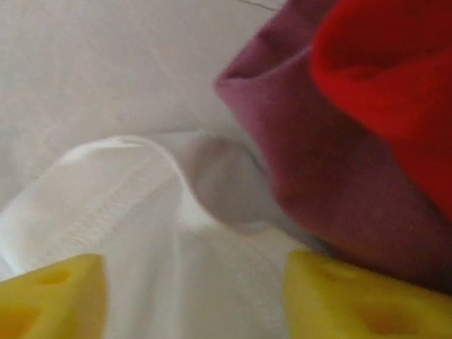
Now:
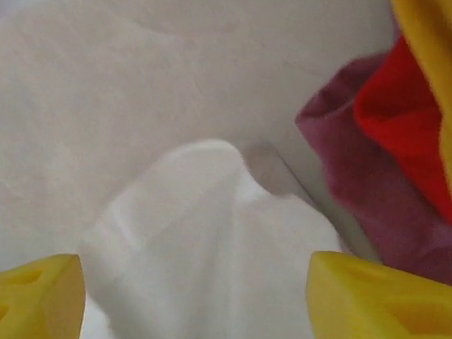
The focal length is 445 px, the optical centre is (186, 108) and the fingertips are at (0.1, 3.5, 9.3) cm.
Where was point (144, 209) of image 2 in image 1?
[39, 233]
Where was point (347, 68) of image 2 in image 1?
out of view
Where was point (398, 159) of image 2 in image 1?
[388, 144]
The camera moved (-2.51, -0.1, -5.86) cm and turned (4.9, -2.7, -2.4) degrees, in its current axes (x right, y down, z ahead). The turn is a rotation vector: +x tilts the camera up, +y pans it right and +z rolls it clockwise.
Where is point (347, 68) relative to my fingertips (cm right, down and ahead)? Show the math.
Match in image 1: out of view, so can't triangulate
Estimated depth ~ 14.6 cm
Right of the camera = (x - centre x) * depth / focal length = (347 - 186) * 14.6 / 445 = 5.3 cm
Down from the camera = (y - centre y) * depth / focal length = (68 - 108) * 14.6 / 445 = -1.3 cm
From the fingertips = (right, down, depth) - fingertips = (5.3, -1.3, 14.6) - (0.1, 3.5, 9.3) = (5.2, -4.8, 5.3) cm
Would closing now pinch that exact spot? no
